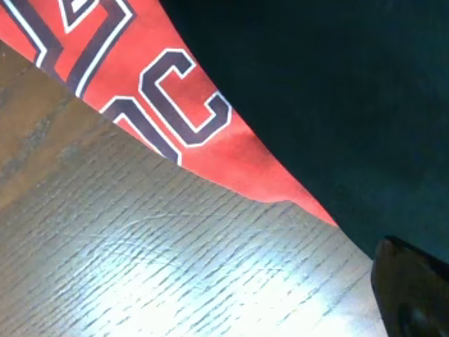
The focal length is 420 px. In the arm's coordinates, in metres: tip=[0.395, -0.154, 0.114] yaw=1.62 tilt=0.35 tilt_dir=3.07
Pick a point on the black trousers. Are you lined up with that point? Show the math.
Black trousers: at (374, 33)
Going straight down, the gripper lands at: (155, 168)
Offset right in the picture ~ 0.106 m
Offset up in the picture ~ 0.069 m
Picture right, in the arm's axes = (cos(yaw), sin(yaw)) = (cos(1.62), sin(1.62)) = (-0.049, 0.999)
Picture up, in the arm's axes = (-sin(yaw), cos(yaw)) = (-0.999, -0.049)
Move = offset right * picture right + offset up * picture up = 0.106 * (-0.049, 0.999) + 0.069 * (-0.999, -0.049) = (-0.074, 0.103) m
New position = tip + move = (0.395, -0.154) + (-0.074, 0.103) = (0.321, -0.051) m
Length of the move = sqrt((-0.074)**2 + 0.103**2) = 0.127 m
Lined up (within 0.02 m)? 0.127 >= 0.02, so no
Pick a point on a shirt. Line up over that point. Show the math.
Shirt: at (142, 85)
Going straight down, the gripper lands at: (155, 168)
Offset right in the picture ~ -0.007 m
Offset up in the picture ~ 0.043 m
Picture right, in the arm's axes = (cos(yaw), sin(yaw)) = (cos(1.62), sin(1.62)) = (-0.049, 0.999)
Picture up, in the arm's axes = (-sin(yaw), cos(yaw)) = (-0.999, -0.049)
Move = offset right * picture right + offset up * picture up = -0.007 * (-0.049, 0.999) + 0.043 * (-0.999, -0.049) = (-0.043, -0.009) m
New position = tip + move = (0.395, -0.154) + (-0.043, -0.009) = (0.352, -0.163) m
Length of the move = sqrt((-0.043)**2 + (-0.009)**2) = 0.044 m
Lined up before moving (within 0.02 m)? 0.044 >= 0.02, so no
